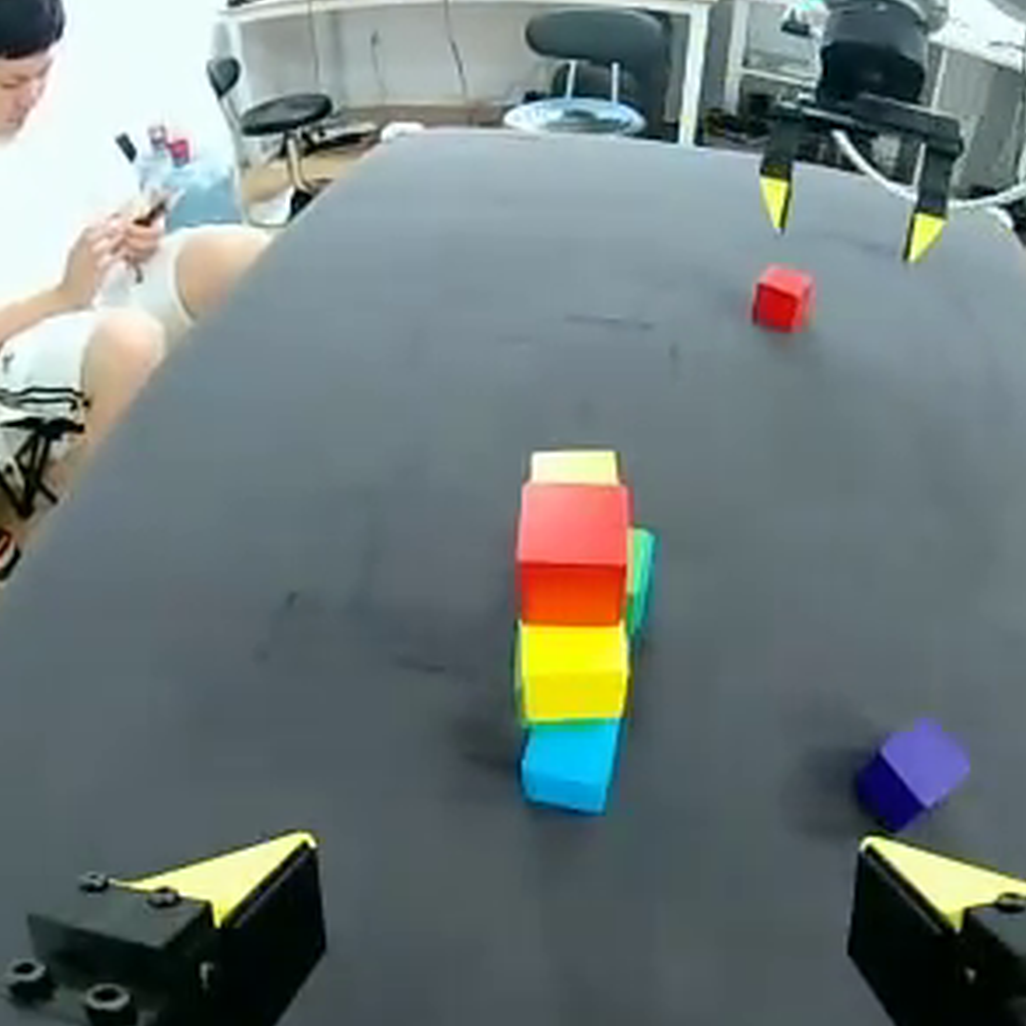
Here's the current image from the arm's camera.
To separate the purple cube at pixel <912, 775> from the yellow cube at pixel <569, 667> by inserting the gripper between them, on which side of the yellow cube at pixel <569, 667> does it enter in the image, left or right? right
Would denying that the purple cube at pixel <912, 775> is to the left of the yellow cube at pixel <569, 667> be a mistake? no
